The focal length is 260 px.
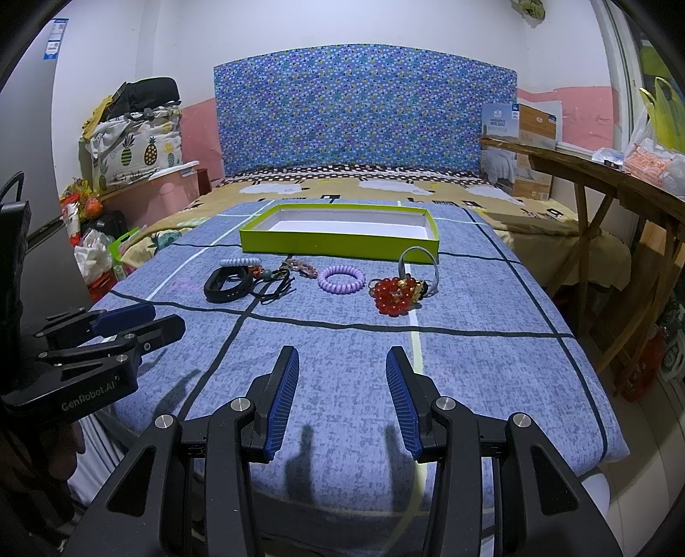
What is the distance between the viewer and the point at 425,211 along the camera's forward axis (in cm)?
43.2

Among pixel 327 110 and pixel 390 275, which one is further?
pixel 327 110

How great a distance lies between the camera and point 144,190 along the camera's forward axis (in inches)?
36.06

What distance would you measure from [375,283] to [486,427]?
230 millimetres

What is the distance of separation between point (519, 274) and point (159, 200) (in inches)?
52.20

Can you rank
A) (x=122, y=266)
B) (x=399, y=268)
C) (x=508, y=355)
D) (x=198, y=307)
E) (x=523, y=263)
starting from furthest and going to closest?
1. (x=122, y=266)
2. (x=523, y=263)
3. (x=399, y=268)
4. (x=198, y=307)
5. (x=508, y=355)

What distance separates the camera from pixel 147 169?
0.862m

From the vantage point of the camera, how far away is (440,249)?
1.192 feet

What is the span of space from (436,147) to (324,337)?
159.5cm

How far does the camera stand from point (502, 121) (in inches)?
39.67

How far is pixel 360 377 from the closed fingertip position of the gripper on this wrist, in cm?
5.9

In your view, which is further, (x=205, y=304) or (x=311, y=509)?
(x=205, y=304)

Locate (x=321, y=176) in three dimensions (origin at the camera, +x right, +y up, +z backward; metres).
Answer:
(-0.100, 0.584, -1.305)

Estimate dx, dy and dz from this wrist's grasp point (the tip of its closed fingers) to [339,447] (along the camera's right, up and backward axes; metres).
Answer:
(-0.002, -0.057, -0.005)

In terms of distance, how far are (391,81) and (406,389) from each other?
1687 mm

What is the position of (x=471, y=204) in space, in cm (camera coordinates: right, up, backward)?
(49.9, 31.8, -88.3)

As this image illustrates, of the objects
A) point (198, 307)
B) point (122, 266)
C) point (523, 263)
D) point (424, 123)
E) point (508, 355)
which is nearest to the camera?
point (508, 355)

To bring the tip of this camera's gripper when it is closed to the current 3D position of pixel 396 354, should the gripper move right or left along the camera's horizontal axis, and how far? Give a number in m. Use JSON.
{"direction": "right", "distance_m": 0.023}

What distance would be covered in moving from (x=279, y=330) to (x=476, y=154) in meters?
1.716

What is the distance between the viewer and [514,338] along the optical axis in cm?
20.3

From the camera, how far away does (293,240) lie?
1.137 feet

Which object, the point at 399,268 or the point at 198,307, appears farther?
the point at 399,268

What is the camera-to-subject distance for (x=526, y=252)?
0.651 metres

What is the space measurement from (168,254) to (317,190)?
0.784 meters

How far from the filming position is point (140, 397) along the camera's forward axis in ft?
0.487

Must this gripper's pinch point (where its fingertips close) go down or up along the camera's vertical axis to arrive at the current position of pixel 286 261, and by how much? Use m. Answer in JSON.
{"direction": "up", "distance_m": 0.070}

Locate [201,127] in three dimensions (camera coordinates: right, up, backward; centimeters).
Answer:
(-93.3, 107.5, -134.4)
